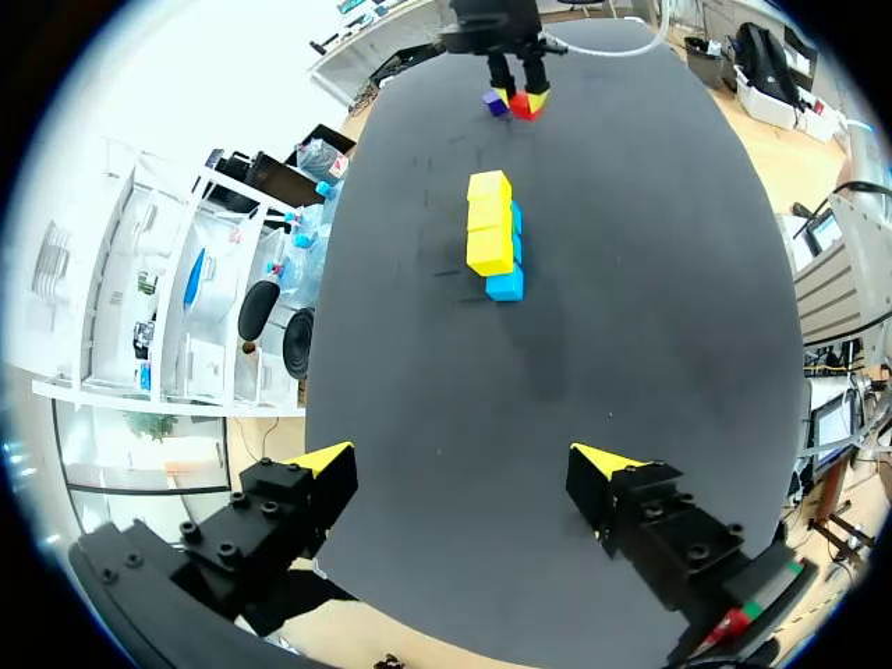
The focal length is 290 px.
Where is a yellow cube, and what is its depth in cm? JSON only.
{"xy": [491, 247], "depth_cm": 22.3}
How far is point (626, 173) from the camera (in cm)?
25.7
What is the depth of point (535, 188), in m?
0.31
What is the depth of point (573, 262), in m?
0.28
